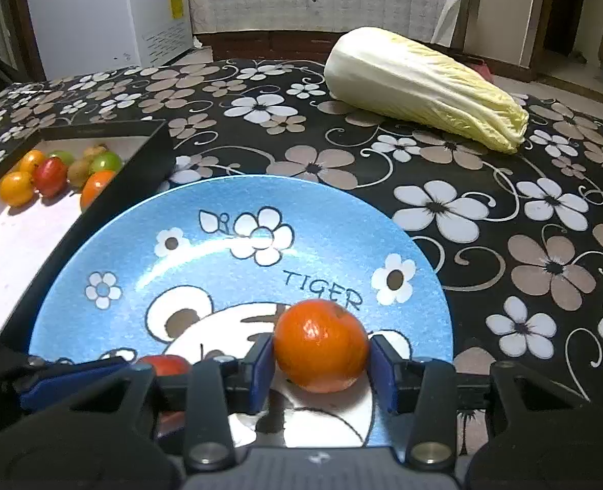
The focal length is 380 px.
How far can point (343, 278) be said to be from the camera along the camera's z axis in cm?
21.1

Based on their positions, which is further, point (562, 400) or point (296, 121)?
point (296, 121)

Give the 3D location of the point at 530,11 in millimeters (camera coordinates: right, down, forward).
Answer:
(1184, -1244, 1443)

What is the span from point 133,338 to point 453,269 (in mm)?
194

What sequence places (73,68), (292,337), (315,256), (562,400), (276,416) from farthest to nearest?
1. (73,68)
2. (315,256)
3. (276,416)
4. (292,337)
5. (562,400)

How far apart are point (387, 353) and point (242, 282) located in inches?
4.62

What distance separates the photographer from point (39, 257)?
0.24m

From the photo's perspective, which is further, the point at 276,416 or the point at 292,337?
the point at 276,416

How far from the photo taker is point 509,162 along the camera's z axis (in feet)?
1.02

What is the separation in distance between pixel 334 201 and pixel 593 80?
9.706 feet

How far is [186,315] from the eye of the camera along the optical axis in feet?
0.66

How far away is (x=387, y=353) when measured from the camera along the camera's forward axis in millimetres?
116

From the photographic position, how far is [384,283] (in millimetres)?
197

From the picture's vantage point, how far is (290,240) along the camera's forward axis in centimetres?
23.1

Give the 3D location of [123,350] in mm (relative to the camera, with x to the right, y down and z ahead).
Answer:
(-96, 56, 183)

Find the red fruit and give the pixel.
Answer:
[164, 365]

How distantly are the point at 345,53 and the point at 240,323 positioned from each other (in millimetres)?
268

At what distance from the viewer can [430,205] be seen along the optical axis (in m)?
0.27
